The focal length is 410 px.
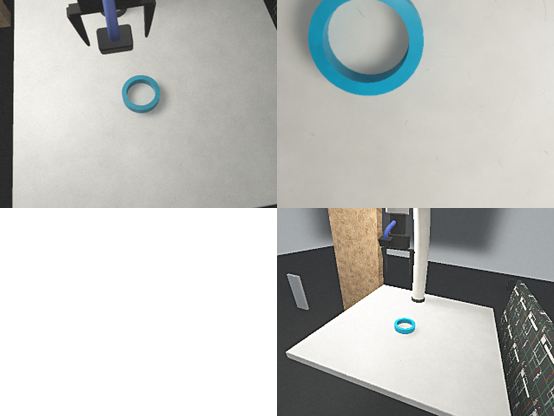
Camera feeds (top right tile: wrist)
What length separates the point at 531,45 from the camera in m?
0.38

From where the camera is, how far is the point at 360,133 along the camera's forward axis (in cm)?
42.1

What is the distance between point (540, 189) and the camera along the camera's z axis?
445 mm

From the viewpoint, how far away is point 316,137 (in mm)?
423
